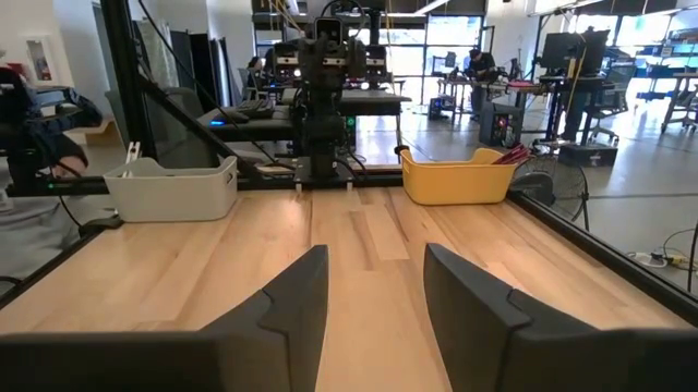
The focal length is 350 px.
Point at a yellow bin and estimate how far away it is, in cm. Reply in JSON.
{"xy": [442, 183], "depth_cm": 63.3}
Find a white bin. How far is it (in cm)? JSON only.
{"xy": [160, 195], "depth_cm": 56.6}
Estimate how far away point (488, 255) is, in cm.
48.2
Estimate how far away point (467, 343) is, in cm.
7.7
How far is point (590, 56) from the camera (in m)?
3.767
